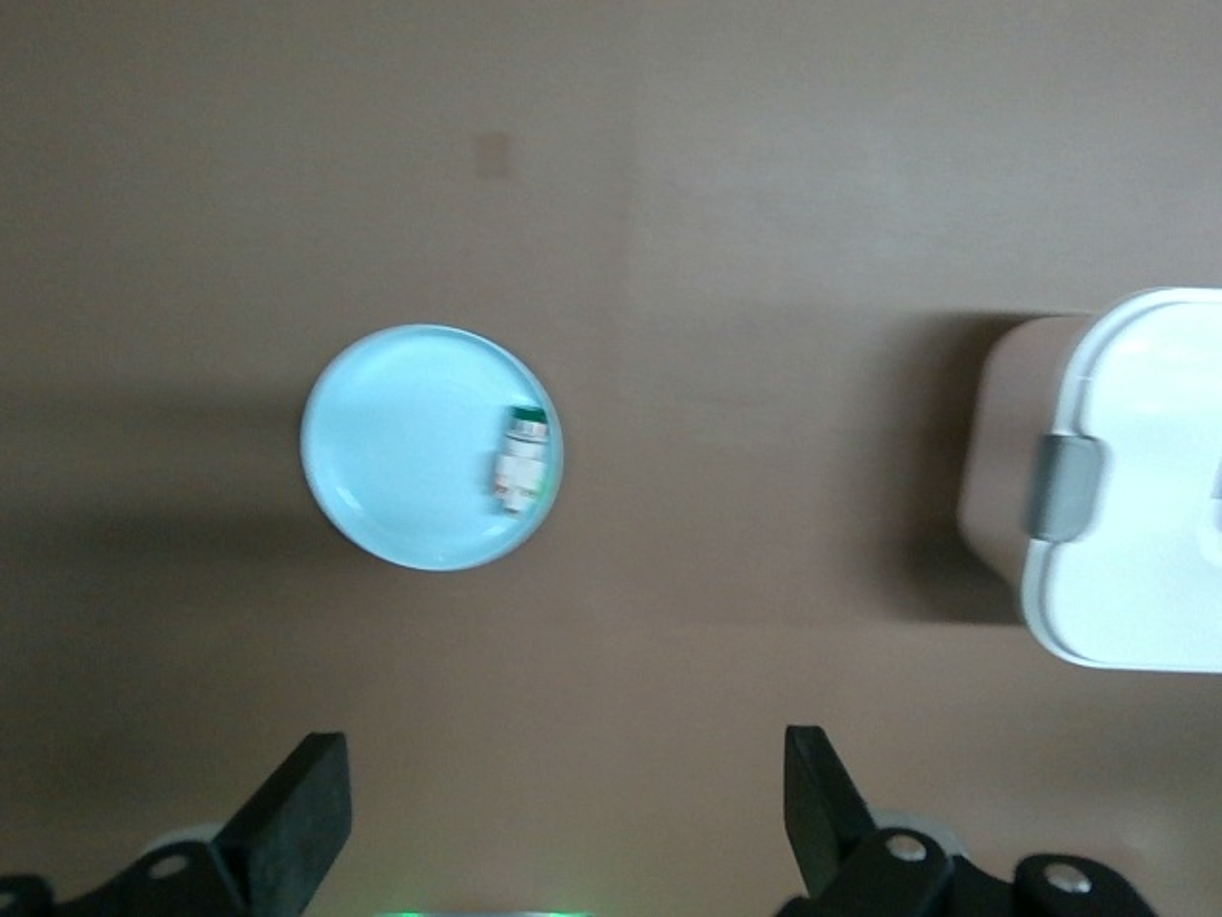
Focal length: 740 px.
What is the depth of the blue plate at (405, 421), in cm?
54.6
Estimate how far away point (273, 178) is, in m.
0.510
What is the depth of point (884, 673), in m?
0.634
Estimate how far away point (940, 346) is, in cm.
56.9
